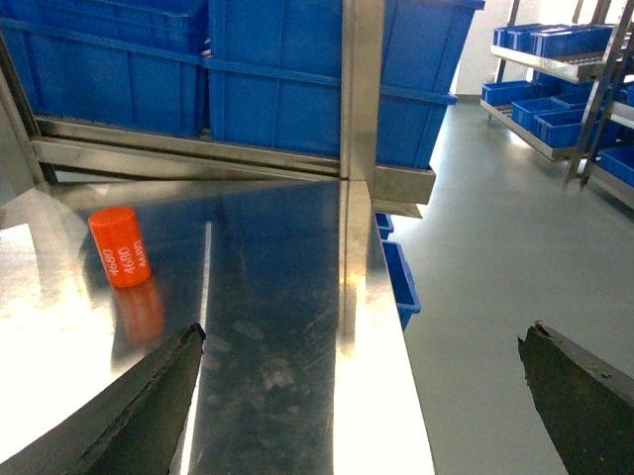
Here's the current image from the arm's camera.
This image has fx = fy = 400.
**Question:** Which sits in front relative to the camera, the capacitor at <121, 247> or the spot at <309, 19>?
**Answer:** capacitor at <121, 247>

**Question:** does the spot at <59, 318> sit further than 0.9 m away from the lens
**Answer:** no

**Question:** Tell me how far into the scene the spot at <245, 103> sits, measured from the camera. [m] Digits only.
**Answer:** 0.76

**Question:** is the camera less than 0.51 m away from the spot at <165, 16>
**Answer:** no

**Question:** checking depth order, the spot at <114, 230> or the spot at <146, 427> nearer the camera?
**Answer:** spot at <146, 427>

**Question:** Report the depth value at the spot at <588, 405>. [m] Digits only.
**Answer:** 0.08

